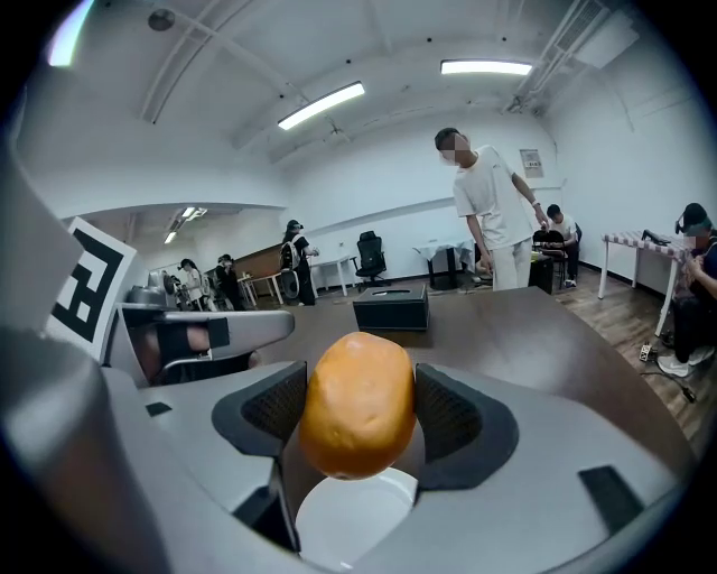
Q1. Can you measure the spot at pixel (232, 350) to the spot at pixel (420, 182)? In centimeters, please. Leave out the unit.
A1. 365.8

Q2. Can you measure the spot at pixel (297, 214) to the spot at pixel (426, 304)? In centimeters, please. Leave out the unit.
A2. 423.7

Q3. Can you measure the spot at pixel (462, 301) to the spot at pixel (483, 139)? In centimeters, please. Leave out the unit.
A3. 378.2

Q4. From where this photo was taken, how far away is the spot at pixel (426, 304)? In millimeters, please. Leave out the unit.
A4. 450

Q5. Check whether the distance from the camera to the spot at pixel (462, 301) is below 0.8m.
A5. Yes.

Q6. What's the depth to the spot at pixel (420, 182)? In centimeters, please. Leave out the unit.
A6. 293.2

